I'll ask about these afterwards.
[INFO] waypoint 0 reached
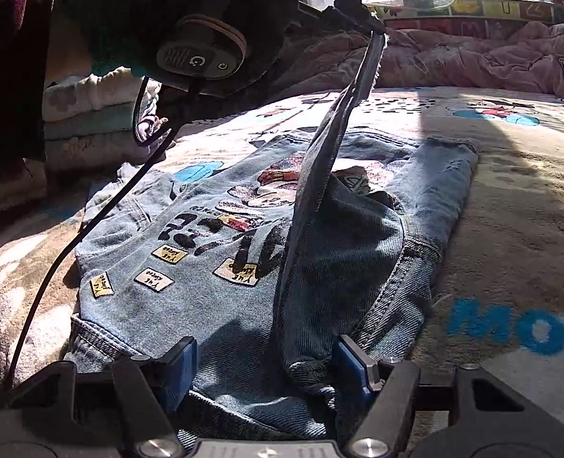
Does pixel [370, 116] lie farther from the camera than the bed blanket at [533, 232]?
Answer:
yes
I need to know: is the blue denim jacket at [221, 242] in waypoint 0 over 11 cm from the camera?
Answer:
yes
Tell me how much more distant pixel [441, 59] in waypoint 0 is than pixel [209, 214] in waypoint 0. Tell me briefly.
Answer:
Pixel [441, 59] in waypoint 0 is farther by 93.4 cm.
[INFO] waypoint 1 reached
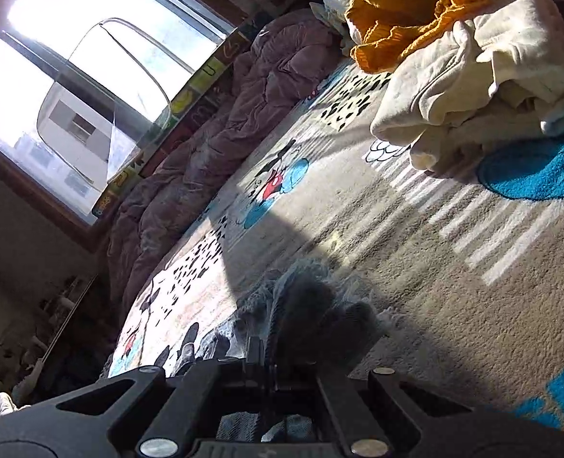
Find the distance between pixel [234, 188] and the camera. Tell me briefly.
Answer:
Close to 112.2 cm.
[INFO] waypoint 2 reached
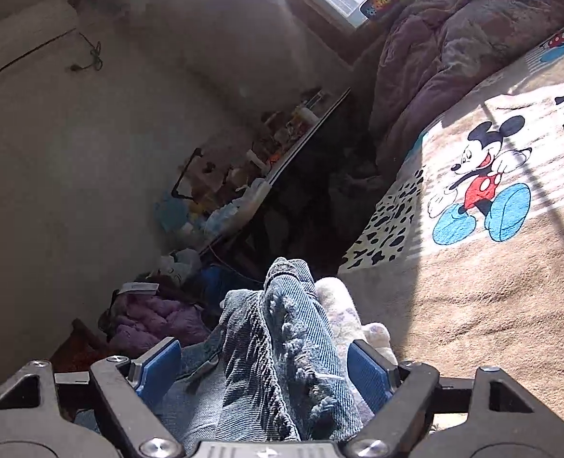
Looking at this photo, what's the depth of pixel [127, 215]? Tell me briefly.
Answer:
I'd estimate 145.8 cm.
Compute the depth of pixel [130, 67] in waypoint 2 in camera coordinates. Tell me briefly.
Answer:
Approximately 172.6 cm.
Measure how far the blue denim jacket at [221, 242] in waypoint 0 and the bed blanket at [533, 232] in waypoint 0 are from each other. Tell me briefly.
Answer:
About 22.8 cm apart.
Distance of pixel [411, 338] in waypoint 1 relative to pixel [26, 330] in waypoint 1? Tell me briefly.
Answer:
approx 230.1 cm
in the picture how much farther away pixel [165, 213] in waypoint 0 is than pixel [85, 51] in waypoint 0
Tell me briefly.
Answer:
Around 17.2 cm deeper.
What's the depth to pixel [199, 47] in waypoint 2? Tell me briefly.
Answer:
Roughly 175.4 cm from the viewpoint.
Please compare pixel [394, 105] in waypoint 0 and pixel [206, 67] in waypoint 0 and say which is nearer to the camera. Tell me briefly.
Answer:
Pixel [206, 67] in waypoint 0 is nearer the lens.
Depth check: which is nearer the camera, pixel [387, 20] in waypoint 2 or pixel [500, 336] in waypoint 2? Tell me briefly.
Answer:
Going with pixel [500, 336] in waypoint 2.
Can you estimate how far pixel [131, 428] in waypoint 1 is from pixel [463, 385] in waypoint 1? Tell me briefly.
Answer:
About 17.4 cm.
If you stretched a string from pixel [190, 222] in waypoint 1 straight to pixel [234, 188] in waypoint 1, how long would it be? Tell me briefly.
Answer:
Close to 38.4 cm.
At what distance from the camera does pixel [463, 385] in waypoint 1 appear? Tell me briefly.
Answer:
I'd estimate 16.6 cm.
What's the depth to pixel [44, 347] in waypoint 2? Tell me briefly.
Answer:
Maybe 109.3 cm.
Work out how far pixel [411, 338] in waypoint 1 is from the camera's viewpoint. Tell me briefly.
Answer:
22.1 cm.
